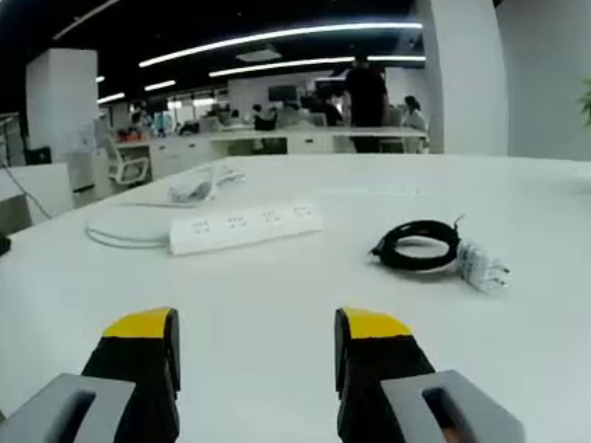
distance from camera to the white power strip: 36.1 centimeters.
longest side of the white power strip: 19.9 centimeters.
